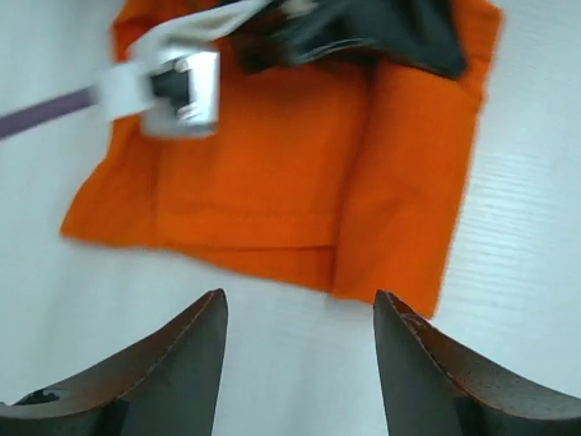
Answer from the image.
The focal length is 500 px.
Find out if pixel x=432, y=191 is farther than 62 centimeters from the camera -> nope
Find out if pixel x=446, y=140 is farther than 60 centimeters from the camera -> nope
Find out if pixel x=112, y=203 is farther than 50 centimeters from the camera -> nope
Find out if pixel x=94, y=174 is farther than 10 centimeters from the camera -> yep
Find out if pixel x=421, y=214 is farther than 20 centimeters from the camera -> yep
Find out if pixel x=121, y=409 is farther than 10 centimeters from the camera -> nope
